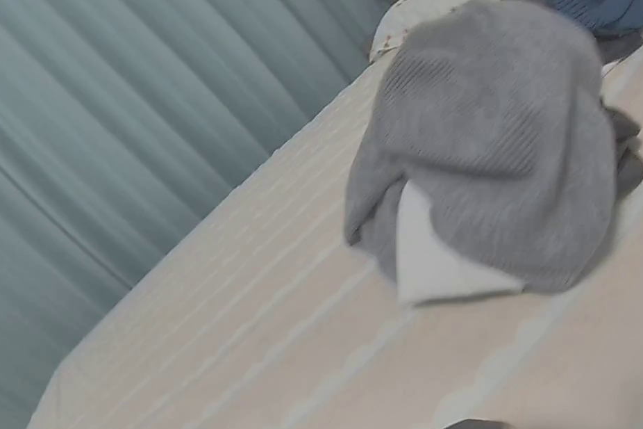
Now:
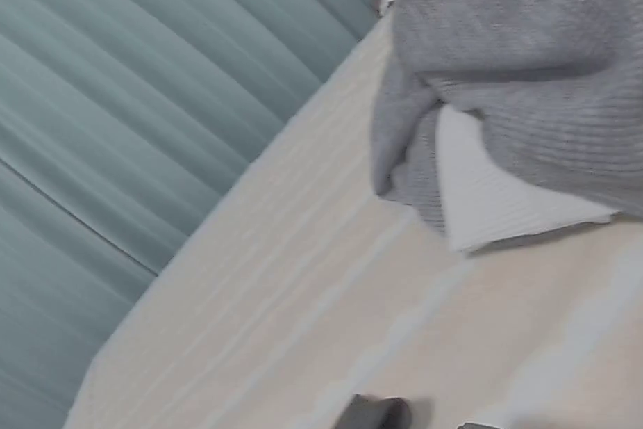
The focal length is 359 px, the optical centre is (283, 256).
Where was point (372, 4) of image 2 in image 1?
[362, 47]
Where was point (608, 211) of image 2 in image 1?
[520, 283]
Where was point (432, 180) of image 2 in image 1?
[391, 241]
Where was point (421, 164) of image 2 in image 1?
[384, 225]
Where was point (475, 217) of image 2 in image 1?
[420, 277]
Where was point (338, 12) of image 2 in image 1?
[328, 49]
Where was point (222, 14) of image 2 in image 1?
[218, 41]
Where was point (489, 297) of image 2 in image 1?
[426, 341]
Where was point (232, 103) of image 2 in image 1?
[219, 127]
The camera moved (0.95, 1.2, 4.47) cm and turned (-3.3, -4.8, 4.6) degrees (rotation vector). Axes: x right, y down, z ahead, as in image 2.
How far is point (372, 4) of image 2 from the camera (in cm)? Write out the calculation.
Match in image 1: (362, 47)
Lens distortion: too large to triangulate
Depth by eye ≈ 117.1 cm
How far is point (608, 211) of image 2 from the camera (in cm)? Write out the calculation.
Match in image 1: (520, 283)
Lens distortion: too large to triangulate
Depth by eye ≈ 10.6 cm
